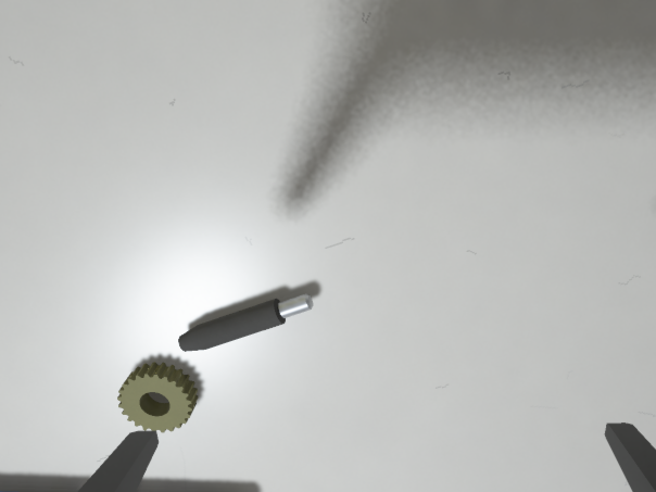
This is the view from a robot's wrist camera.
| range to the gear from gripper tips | 106 mm |
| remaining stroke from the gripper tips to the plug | 52 mm |
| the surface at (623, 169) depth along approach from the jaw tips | 59 mm |
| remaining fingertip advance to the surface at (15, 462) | 62 mm |
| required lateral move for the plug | left |
